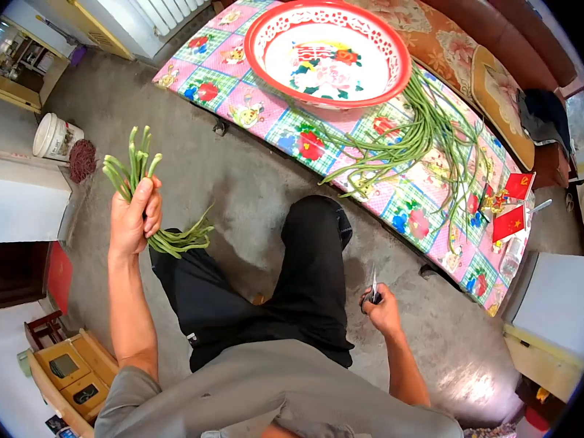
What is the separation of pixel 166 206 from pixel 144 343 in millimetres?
822

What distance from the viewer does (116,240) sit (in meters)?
0.252

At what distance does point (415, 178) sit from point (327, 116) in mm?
240

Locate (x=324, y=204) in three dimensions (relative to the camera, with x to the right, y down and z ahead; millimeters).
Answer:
(68, -30, 472)

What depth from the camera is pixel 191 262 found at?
1.715 ft

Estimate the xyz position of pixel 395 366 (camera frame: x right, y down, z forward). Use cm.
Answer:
(23.7, 32.4, 38.1)

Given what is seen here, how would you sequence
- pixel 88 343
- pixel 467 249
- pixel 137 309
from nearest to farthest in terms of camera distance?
pixel 137 309, pixel 467 249, pixel 88 343

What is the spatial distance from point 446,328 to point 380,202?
1.036 meters

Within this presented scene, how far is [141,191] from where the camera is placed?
245 mm

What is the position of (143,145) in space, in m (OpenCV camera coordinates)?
(-0.190, -0.096, 0.231)

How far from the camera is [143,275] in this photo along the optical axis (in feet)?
3.107

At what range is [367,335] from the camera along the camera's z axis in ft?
3.065

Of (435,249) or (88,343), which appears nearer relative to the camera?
(435,249)

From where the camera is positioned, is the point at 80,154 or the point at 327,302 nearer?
the point at 327,302

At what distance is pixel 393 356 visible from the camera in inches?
15.55

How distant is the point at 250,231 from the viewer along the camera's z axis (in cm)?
94.8

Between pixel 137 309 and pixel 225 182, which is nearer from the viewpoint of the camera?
pixel 137 309

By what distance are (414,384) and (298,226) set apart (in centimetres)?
44.6

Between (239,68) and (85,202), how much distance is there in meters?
1.293

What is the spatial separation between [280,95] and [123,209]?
0.399m

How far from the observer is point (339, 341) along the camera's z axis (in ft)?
1.523

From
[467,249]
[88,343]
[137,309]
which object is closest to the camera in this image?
[137,309]

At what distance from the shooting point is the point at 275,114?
1.500 ft
